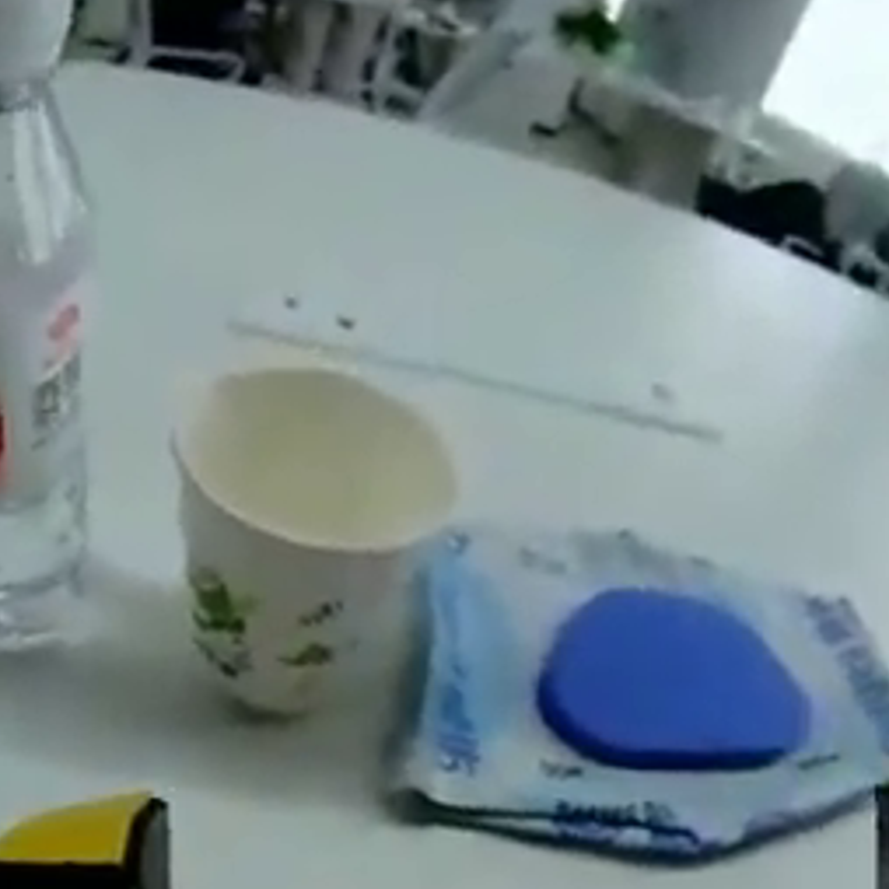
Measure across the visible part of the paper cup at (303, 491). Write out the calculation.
Actual size ≈ 9.0 cm
Edge pixels: (212, 669), (361, 380)
Size in the image = √((361 - 212)² + (669 - 380)²) = 325 px
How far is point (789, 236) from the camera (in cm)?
233.4
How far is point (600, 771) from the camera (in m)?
0.22
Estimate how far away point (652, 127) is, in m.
3.39
